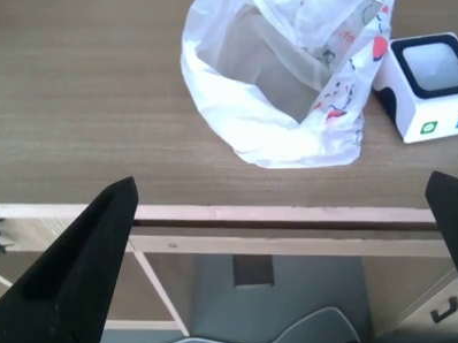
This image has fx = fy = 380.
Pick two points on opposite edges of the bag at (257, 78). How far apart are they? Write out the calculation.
Real span: about 21.2 cm
Endpoints: (184, 78), (373, 78)
Span in the image = 373 - 184 = 189 px
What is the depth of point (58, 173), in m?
0.415
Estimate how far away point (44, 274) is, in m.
0.085
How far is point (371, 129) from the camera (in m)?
0.459
